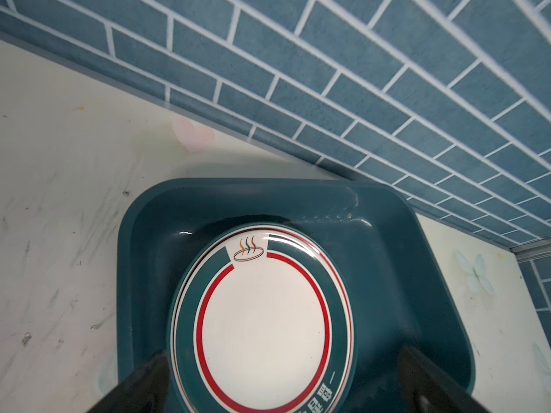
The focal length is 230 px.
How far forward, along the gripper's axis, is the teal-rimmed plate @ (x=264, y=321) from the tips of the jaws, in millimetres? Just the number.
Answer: 114
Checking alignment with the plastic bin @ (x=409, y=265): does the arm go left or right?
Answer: right
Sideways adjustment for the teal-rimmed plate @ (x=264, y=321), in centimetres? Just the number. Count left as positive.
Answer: 1.7
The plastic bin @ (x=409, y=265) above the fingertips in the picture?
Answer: yes
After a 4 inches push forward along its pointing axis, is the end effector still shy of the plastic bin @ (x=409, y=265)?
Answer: yes
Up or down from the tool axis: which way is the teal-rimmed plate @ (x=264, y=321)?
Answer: down
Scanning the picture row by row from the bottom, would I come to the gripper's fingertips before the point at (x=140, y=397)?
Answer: no
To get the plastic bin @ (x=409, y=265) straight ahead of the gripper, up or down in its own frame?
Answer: down
